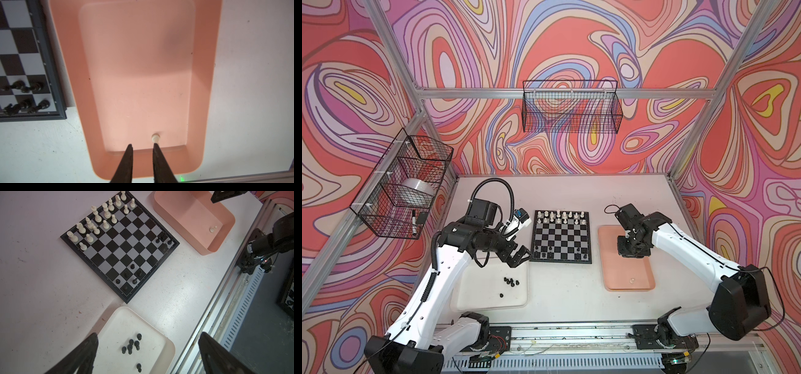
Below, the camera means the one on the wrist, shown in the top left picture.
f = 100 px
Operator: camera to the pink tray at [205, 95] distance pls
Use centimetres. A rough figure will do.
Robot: 15
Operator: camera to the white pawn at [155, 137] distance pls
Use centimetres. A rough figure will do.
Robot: 20
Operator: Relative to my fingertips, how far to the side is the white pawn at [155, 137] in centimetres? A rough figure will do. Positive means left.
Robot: -3
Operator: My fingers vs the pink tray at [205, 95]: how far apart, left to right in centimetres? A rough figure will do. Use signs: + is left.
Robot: -9
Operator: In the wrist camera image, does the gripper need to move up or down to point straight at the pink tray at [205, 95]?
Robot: up
